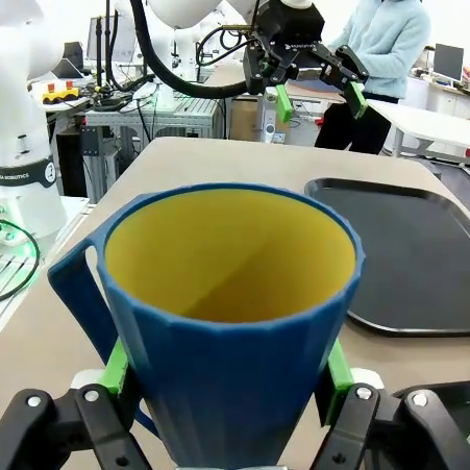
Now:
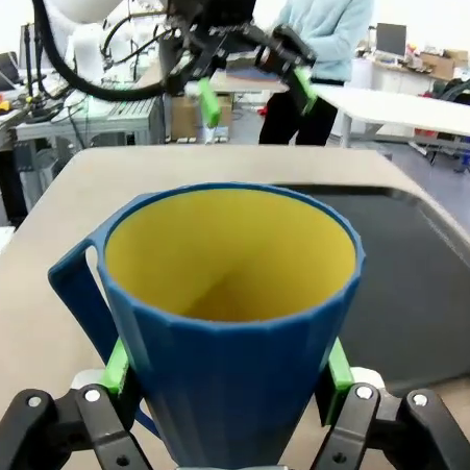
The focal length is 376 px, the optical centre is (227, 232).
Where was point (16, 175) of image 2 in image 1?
[80, 158]
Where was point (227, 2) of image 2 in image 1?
[300, 25]
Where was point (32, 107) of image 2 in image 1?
[100, 96]
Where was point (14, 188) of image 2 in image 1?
[75, 169]
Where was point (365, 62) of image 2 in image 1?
[421, 82]
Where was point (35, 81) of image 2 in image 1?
[103, 72]
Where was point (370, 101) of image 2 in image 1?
[421, 118]
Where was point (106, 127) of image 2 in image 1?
[172, 122]
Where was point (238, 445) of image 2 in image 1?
on the gripper
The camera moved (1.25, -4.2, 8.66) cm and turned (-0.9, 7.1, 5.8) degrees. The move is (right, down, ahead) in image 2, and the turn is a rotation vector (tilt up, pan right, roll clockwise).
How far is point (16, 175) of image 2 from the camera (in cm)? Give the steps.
In image 1: (80, 158)
Lens distortion: too large to triangulate
Depth ≈ 196.0 cm
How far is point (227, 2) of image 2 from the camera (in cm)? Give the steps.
In image 1: (300, 25)
Lens distortion: too large to triangulate
Depth ≈ 30.6 cm
